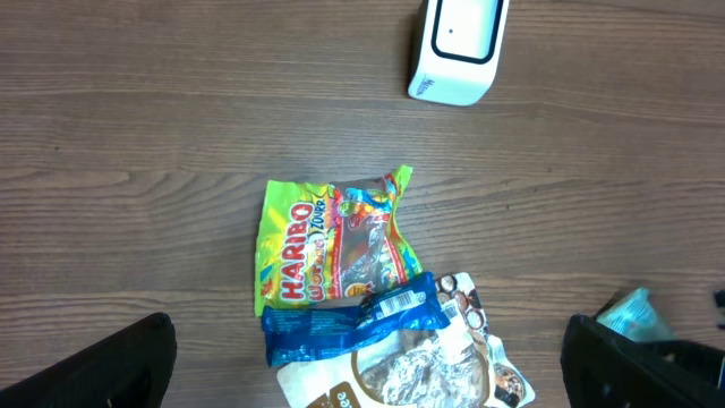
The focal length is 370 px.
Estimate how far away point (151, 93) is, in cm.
39.6
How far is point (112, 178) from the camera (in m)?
0.378
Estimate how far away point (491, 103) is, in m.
0.467
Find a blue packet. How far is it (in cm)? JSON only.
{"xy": [310, 334], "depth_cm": 36.0}
